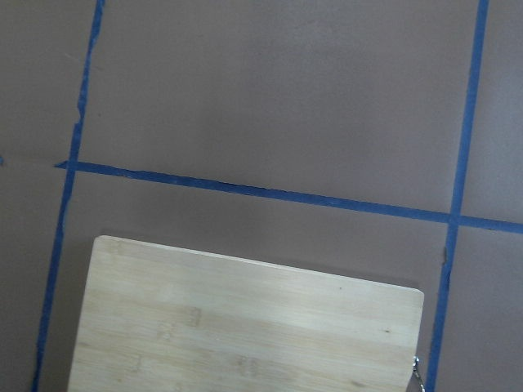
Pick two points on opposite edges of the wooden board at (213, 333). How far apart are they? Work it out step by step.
Real span ≈ 33.2 cm
Edges: (82, 312), (410, 367)
Apparent span = √((410 - 82)² + (367 - 312)²) = 333 px
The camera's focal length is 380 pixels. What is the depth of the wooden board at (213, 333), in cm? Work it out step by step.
Depth = focal length × real span / apparent span = 380 × 33.2 / 333 = 37.9 cm
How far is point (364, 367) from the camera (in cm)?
37.2
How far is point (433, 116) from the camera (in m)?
0.39
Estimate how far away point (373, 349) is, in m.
0.37
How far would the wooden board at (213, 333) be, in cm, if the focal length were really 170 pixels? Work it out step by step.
Depth = focal length × real span / apparent span = 170 × 33.2 / 333 = 16.9 cm
